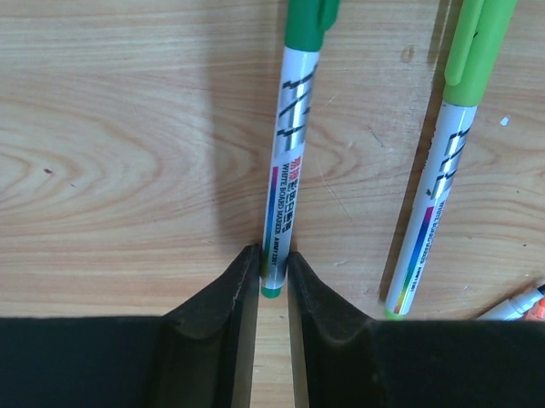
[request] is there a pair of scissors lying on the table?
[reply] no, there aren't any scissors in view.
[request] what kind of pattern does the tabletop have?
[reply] light wood grain
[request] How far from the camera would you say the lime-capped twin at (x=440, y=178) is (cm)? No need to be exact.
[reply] 12 centimeters
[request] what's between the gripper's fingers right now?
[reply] a marker with a dark green cap
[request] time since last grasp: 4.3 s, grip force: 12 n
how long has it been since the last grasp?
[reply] 4.3 s
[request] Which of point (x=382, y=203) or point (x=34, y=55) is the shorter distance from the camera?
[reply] point (x=34, y=55)
